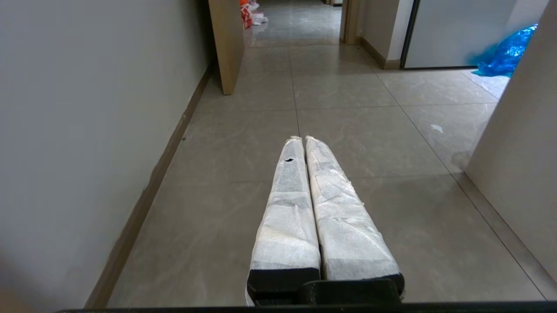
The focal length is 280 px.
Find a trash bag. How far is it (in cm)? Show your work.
Position in the image: (499, 64)
Edge pixels: (489, 76), (530, 26)
Size in the image = sqrt((530 - 489)^2 + (76 - 26)^2) = 65 px
Actual size: about 41.9 cm
Distance from the camera = focal length * actual size / size in the image = 280 * 41.9 / 65 = 180.5 cm
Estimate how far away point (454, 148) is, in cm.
132.0
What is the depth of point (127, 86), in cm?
95.7
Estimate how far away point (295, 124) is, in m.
1.531
